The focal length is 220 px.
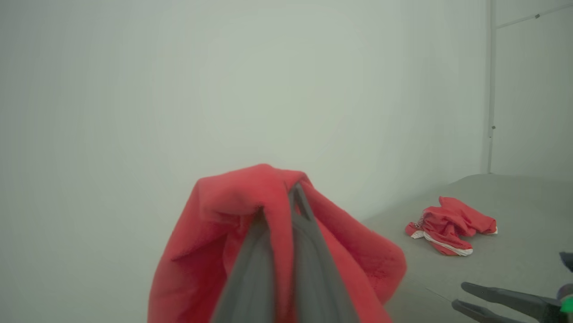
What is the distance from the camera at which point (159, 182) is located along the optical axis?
54.1cm

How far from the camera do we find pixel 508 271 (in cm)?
41.0

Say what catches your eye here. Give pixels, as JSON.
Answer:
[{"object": "hanging red garment", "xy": [215, 224]}]

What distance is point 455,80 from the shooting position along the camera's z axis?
3.834 feet

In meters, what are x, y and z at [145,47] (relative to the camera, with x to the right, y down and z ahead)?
(-0.327, -0.283, 0.486)

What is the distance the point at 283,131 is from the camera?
2.284 ft

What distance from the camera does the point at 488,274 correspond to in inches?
16.37

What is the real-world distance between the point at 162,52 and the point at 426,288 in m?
0.788

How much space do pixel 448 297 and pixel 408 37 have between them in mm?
969

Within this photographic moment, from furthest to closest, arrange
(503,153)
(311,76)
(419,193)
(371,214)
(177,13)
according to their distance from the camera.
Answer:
1. (503,153)
2. (419,193)
3. (371,214)
4. (311,76)
5. (177,13)

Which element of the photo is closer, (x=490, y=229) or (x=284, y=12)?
(x=490, y=229)

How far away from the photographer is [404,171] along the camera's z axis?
3.413ft

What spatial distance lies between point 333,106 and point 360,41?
259 millimetres

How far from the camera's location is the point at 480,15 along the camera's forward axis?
1.198 meters

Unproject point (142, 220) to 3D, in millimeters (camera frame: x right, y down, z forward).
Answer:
(-361, 123, 532)

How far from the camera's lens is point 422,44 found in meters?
0.959

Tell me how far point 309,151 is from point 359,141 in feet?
0.797

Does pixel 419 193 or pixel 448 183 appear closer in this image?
pixel 419 193
